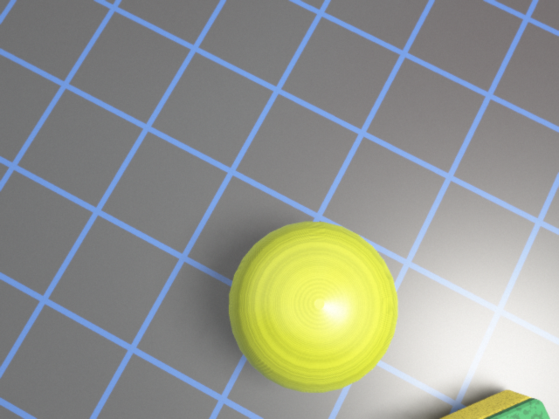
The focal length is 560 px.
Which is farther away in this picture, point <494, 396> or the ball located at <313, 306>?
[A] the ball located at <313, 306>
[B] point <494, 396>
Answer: [B]
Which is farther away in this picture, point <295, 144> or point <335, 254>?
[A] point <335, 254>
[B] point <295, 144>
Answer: [B]
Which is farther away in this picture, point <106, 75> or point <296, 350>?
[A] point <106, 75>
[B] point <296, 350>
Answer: [A]
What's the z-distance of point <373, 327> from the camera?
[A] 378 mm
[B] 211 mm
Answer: [B]
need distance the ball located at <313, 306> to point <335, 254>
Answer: 23 mm.
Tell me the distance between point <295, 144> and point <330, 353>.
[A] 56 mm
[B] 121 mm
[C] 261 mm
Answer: [B]
